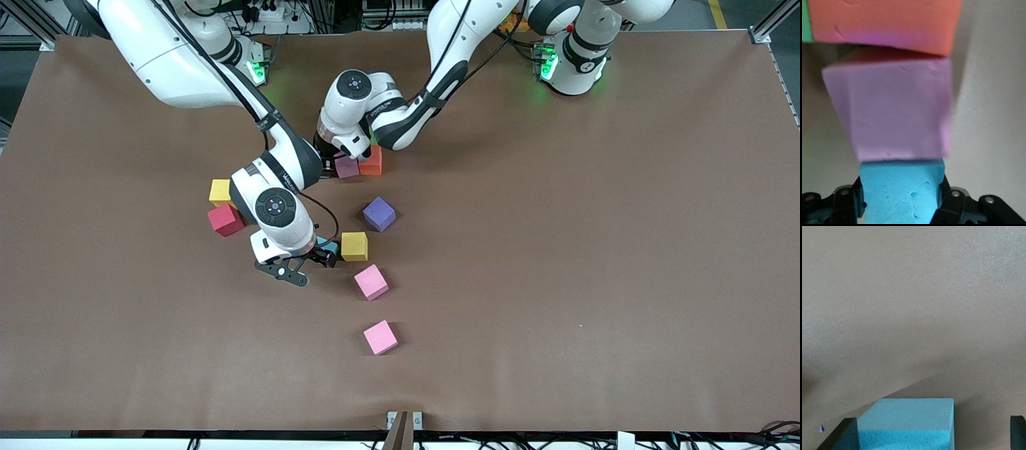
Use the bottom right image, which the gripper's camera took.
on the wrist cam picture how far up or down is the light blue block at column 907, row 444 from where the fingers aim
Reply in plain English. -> I'd say 0.7 cm down.
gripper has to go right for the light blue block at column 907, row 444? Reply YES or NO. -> NO
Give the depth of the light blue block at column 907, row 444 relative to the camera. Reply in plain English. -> It's roughly 14.7 cm from the lens.
